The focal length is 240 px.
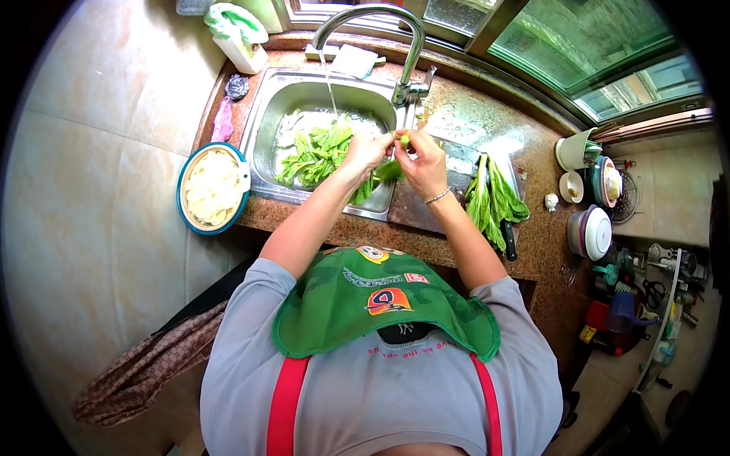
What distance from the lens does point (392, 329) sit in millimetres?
257

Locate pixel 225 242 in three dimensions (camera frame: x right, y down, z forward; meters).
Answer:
(-0.561, 0.056, 0.835)

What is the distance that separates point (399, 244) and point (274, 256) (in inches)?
13.35

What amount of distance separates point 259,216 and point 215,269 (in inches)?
15.00

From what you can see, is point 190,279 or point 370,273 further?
point 190,279

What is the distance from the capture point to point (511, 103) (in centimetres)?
56.3

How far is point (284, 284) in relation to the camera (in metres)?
0.325

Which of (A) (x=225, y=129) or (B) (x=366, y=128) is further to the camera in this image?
(B) (x=366, y=128)

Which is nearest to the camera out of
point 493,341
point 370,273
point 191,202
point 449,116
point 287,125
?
point 493,341

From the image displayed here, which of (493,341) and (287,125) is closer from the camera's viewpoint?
(493,341)

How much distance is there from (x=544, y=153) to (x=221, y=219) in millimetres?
964

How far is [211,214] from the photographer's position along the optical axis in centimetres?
49.2

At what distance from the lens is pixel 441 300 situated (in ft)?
0.930

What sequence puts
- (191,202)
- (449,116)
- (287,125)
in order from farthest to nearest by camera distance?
(287,125), (449,116), (191,202)

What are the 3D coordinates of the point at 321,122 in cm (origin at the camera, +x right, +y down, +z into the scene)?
(-14.1, -34.4, 70.8)

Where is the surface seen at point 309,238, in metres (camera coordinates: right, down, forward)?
(-0.084, 0.016, 0.354)

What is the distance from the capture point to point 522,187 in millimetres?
560

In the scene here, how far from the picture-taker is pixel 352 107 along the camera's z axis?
710 millimetres

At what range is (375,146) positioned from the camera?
370 millimetres

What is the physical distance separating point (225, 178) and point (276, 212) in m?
0.161

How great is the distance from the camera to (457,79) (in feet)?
1.818

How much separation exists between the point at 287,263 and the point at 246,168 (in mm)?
282

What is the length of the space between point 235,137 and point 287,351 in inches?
23.52
